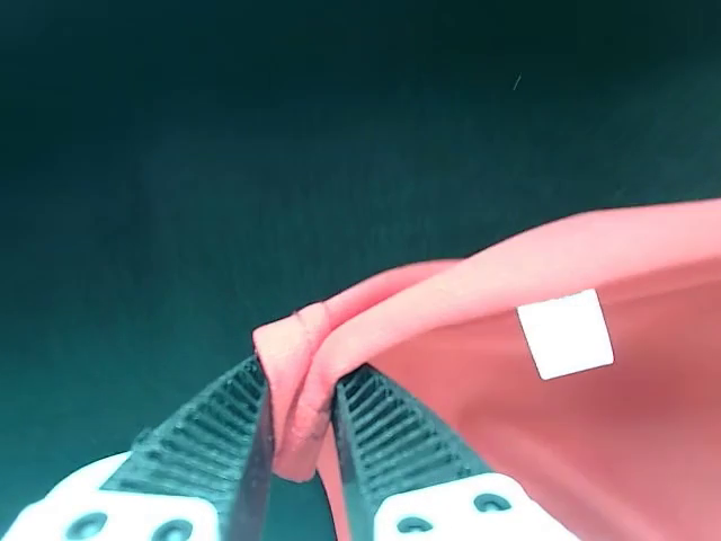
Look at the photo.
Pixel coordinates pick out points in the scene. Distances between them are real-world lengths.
Report the point-to-point distance between the spot at 395,33 and the spot at 166,457. Use a full sentence. Answer: distance from the spot at 395,33 to the spot at 166,457 is roughly 21.0 cm
Quick one: depth of the spot at 166,457? Use a full sentence. Answer: The camera sees the spot at 166,457 at a depth of 8.4 cm.
the depth at the spot at 25,374? Use a full sentence. Answer: The distance between the camera and the spot at 25,374 comes out to 23.5 cm.
